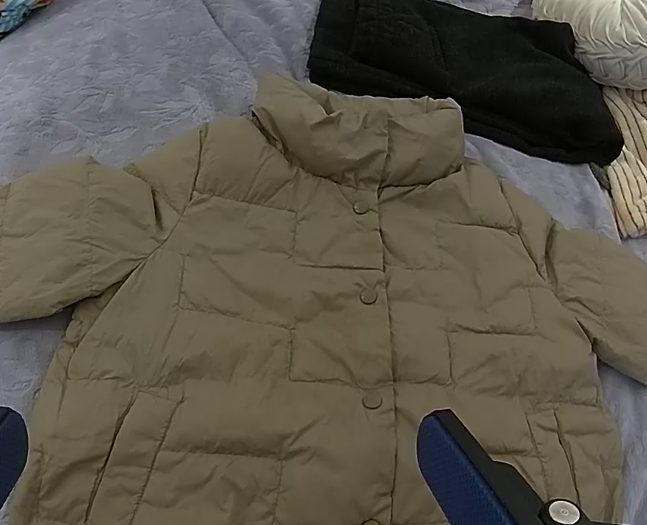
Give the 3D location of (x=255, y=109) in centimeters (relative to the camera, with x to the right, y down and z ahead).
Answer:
(-6.8, -16.6, 48.4)

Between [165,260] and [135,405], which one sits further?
[165,260]

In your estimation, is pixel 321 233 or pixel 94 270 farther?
pixel 321 233

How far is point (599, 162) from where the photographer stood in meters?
0.605

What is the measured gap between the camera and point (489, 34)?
639mm

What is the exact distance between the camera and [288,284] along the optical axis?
0.423m

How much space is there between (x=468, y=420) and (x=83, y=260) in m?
0.367

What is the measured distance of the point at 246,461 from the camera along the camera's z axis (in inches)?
12.75

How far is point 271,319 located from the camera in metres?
0.399

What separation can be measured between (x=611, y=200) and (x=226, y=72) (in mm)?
569

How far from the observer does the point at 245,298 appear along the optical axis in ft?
1.331

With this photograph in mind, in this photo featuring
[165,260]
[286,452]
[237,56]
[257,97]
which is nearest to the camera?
[286,452]

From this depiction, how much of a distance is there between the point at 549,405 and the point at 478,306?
0.399 ft

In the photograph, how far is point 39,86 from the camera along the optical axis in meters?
0.513

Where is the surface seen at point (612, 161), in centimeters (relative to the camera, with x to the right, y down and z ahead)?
(45.1, -15.2, 60.4)

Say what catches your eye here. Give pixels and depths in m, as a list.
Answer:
- tan puffer jacket (291,335): 0.394 m
- purple bedspread (140,10): 0.624 m

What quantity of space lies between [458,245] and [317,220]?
150 millimetres

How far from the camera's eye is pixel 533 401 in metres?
0.397
